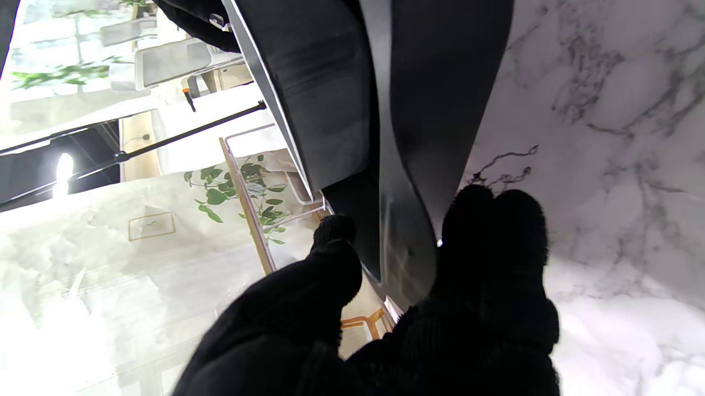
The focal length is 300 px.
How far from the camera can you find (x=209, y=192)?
1.06 m

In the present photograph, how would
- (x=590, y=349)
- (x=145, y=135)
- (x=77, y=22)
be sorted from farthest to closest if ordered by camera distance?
(x=145, y=135) > (x=77, y=22) > (x=590, y=349)

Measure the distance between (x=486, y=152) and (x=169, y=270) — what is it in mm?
939

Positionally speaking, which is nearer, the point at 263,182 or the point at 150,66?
the point at 263,182

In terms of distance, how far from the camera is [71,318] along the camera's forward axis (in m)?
0.76

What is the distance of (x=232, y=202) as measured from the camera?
1057mm

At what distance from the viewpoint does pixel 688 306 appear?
0.445 feet

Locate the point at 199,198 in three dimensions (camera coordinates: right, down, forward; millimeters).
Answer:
(-513, -40, 1048)

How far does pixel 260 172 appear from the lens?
3.713ft

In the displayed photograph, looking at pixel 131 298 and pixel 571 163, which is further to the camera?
pixel 131 298

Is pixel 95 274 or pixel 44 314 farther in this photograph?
pixel 95 274

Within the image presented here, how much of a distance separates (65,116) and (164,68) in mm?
501

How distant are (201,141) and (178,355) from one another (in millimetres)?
1539

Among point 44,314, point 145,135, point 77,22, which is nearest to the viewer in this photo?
point 44,314

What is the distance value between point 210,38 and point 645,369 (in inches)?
18.91

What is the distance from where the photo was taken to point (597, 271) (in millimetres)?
171

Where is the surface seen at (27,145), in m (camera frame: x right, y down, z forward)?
(-1.382, -0.282, 1.279)

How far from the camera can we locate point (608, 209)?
0.507 ft

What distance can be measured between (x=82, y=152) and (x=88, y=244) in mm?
3995

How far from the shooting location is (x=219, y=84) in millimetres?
1444

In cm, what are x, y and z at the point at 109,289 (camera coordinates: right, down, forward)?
(-65.0, 21.8, 82.0)

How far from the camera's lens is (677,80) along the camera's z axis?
0.11m

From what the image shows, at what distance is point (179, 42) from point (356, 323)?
1.77m
